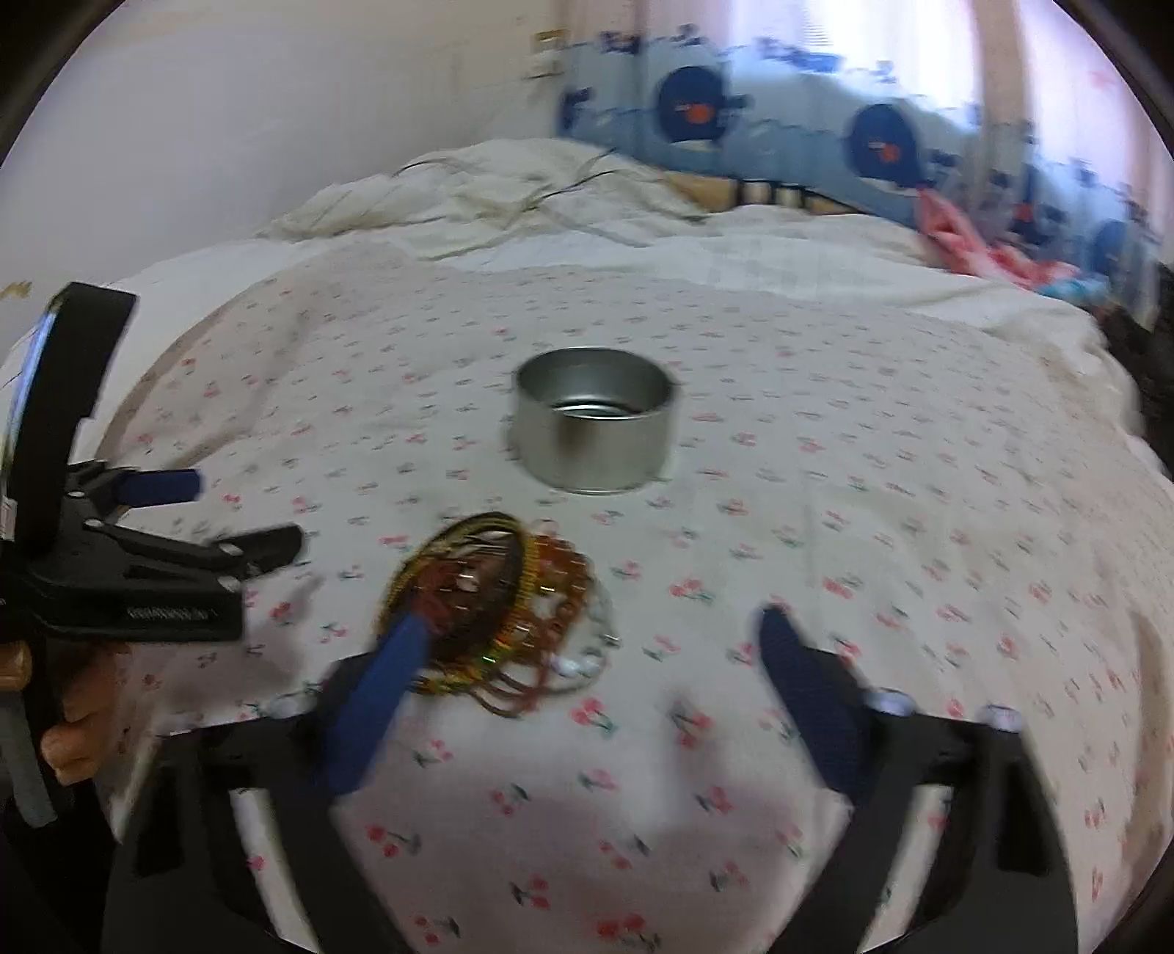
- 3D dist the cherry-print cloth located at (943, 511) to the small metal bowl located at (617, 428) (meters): 0.21
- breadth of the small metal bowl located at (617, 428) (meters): 0.09
